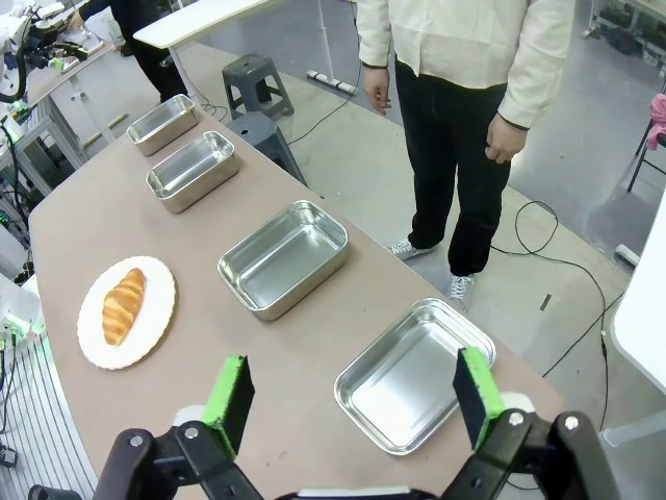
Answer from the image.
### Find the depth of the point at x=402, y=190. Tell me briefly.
187.1 centimetres or so.

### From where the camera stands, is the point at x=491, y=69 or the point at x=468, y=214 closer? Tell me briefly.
Looks like the point at x=491, y=69.

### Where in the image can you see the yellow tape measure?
I don't see a yellow tape measure.

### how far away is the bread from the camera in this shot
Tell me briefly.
Somewhere near 56.6 centimetres.

